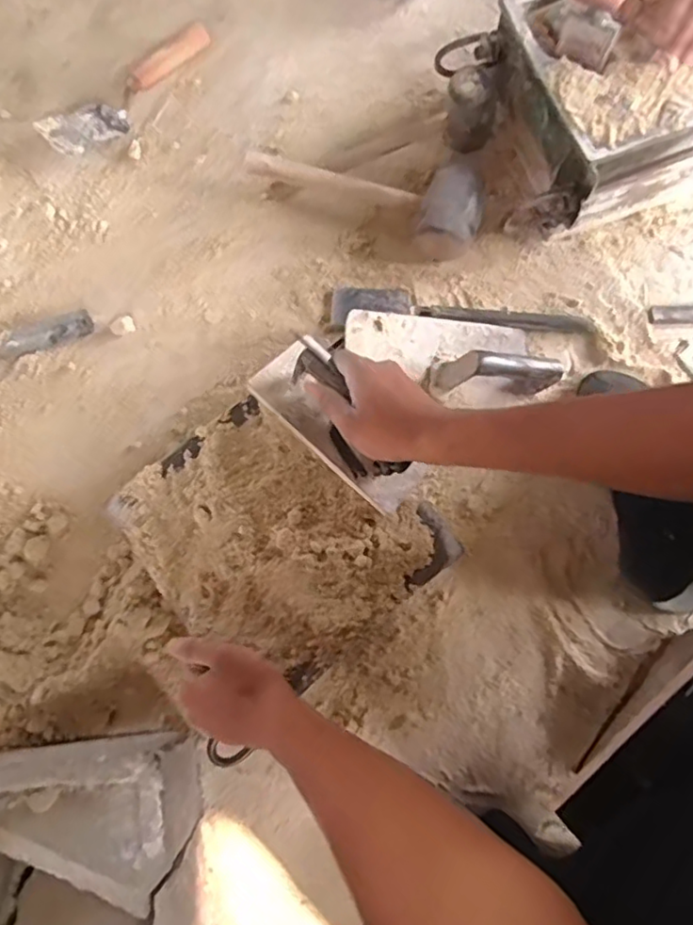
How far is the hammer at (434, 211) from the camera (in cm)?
73.9
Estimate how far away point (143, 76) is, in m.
0.804
